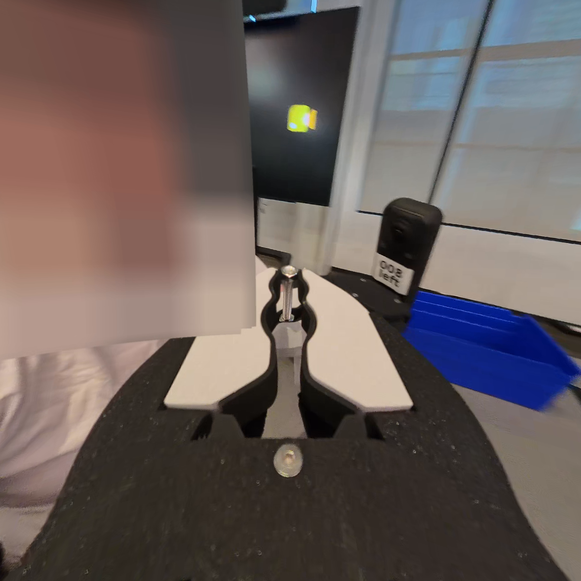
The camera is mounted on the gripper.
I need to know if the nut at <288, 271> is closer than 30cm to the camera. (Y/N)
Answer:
Y
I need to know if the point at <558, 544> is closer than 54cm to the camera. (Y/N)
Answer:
Y
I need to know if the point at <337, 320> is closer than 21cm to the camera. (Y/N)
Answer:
Y
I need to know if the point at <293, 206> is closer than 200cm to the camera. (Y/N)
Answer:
N
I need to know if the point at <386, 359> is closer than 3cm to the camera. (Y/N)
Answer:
N
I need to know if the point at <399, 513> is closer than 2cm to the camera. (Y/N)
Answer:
N
